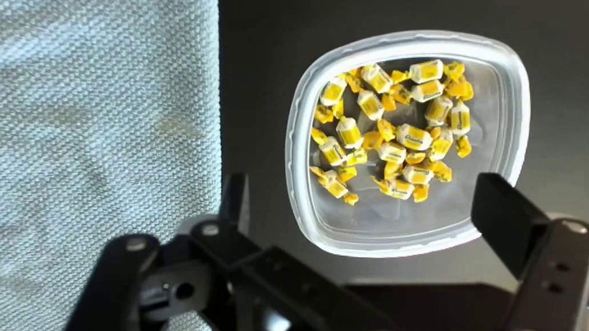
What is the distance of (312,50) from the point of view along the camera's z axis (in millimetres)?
302

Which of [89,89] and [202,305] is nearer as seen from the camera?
[202,305]

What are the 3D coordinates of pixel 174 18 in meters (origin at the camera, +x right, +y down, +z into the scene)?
(-0.080, -0.099, 0.275)

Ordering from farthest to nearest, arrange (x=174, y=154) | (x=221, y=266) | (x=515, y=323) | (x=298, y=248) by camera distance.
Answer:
(x=298, y=248) → (x=174, y=154) → (x=221, y=266) → (x=515, y=323)

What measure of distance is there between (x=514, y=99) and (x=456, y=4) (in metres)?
0.080

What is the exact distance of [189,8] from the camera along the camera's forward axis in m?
0.272

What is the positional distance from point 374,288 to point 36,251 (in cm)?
33.6

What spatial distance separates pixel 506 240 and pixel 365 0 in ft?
0.683

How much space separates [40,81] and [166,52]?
89 mm

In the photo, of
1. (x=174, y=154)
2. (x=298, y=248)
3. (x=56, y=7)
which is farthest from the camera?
(x=298, y=248)

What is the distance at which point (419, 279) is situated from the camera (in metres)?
0.414

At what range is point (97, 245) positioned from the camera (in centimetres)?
34.5

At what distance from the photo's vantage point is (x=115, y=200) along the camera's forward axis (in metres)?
0.328

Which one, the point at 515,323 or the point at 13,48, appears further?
the point at 13,48

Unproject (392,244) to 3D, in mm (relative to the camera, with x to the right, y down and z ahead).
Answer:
(82, 66, 353)

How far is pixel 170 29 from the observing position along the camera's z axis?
0.279 metres

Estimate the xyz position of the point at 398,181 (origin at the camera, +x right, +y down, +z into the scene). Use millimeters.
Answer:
(88, 14, 359)

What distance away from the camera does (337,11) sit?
0.292 metres

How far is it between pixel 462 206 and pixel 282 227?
0.513 feet

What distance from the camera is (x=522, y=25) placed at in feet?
1.032

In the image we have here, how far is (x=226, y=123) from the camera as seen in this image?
0.318 m

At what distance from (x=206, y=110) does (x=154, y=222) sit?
11.0cm

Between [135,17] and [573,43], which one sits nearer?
[135,17]
